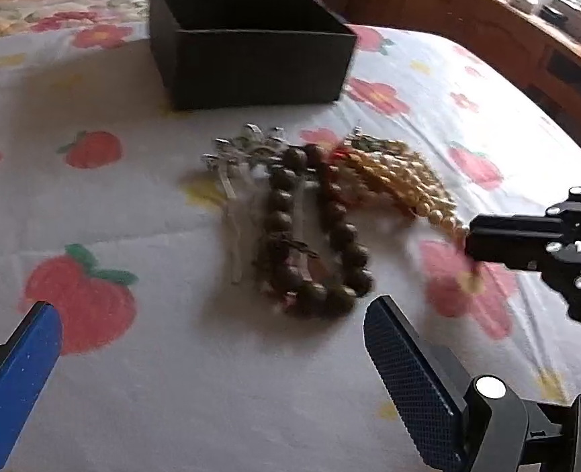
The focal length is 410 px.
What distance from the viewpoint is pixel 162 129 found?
23.5 centimetres

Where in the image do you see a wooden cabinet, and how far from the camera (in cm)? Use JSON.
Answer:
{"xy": [484, 17], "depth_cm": 124.1}

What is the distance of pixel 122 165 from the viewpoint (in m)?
0.208

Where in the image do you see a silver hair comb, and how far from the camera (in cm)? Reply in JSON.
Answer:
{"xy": [249, 154], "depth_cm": 21.9}

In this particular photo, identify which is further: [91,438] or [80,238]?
[80,238]

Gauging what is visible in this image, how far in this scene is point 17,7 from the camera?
873mm

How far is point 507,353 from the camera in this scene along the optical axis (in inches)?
7.30

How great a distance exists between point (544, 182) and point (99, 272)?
33.8cm

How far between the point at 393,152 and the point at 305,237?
0.079m

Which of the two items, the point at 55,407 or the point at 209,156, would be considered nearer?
the point at 55,407

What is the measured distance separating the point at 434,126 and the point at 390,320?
252mm

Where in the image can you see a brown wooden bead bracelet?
(313, 231)

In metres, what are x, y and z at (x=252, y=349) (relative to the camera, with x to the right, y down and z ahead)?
(-0.014, 0.045, 0.160)

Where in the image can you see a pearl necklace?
[400, 178]

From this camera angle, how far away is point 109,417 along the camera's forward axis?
0.127 metres

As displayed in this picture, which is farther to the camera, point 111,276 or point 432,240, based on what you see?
point 432,240

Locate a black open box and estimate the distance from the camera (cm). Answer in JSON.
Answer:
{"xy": [249, 50], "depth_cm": 23.4}

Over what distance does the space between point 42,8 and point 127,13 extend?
272 millimetres

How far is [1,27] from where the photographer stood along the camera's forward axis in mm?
772

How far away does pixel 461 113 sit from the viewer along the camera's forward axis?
1.136ft

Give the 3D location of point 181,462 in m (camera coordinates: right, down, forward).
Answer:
(-0.034, 0.079, 0.124)

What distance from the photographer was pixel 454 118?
0.335 meters
